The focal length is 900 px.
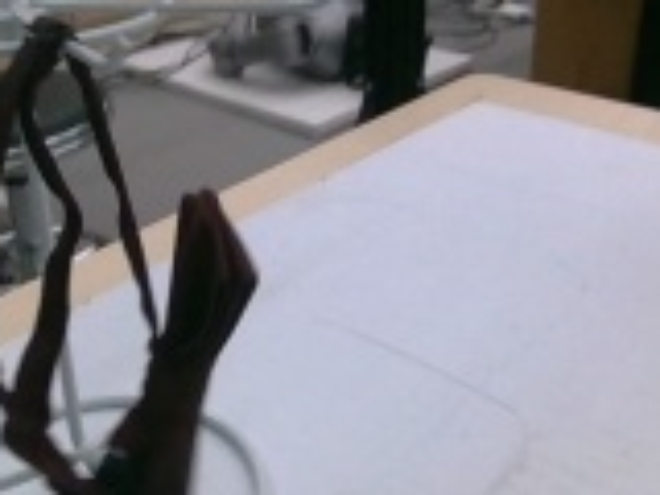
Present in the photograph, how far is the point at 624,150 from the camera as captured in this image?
668 mm

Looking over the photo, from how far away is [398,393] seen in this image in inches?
16.74

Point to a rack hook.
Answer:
(84, 55)

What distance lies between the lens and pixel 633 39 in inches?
97.29

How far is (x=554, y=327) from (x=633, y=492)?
116mm

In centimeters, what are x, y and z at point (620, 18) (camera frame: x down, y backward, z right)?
(-61.1, -246.2, 76.5)

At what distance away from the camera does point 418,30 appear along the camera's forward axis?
1700mm

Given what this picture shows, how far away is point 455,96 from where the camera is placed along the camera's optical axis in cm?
80.0

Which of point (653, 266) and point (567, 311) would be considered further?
point (653, 266)

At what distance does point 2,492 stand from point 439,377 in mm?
206

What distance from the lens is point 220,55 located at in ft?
9.221

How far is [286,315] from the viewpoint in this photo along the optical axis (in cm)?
48.1

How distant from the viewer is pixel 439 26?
3.384m

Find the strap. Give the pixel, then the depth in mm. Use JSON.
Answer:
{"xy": [113, 327], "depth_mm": 468}

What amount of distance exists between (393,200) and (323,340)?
0.537 ft

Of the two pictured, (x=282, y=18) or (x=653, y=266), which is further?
(x=282, y=18)

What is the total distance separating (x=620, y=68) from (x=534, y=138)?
6.541 feet

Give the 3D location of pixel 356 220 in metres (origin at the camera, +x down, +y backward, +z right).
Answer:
(-0.017, -0.575, 0.015)

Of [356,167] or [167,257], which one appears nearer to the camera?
[167,257]
